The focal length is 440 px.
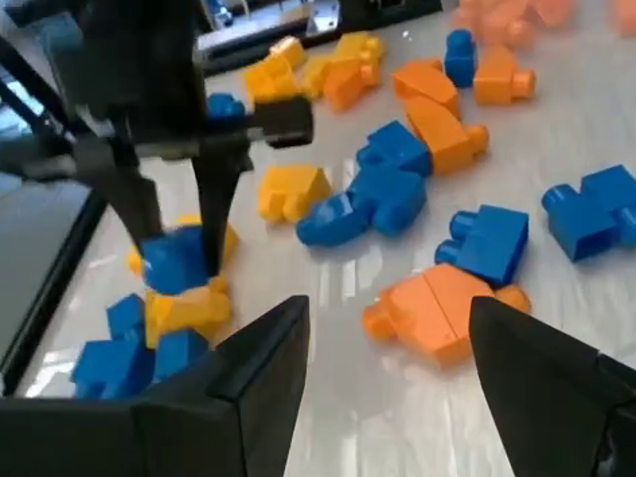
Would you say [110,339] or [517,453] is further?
[110,339]

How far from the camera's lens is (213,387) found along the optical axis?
62mm

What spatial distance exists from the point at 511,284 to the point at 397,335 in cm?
10.0

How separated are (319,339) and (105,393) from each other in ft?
0.61

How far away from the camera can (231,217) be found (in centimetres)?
49.7

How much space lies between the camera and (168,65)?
22.2 centimetres

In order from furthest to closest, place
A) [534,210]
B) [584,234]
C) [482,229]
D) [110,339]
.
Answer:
1. [110,339]
2. [534,210]
3. [482,229]
4. [584,234]

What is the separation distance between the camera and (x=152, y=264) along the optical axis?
0.26 metres

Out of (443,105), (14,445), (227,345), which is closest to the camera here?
(14,445)

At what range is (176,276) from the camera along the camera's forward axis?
0.849 feet

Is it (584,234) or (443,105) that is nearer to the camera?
(584,234)

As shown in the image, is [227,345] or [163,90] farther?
[163,90]

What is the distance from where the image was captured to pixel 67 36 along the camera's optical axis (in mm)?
191

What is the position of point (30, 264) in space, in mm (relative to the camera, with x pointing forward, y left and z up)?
(2207, 1426, -127)

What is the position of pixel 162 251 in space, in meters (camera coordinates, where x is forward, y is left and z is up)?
(0.254, 0.089, -0.008)

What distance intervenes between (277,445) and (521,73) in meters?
0.46

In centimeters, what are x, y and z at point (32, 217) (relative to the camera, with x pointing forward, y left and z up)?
(248.4, 158.9, 12.0)

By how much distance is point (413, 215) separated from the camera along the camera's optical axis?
0.40 meters

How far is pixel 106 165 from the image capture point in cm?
24.8

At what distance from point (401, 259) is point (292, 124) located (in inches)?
7.18

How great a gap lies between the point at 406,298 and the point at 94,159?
22.3 centimetres

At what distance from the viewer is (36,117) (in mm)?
2798

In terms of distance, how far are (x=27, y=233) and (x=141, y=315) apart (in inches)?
95.64
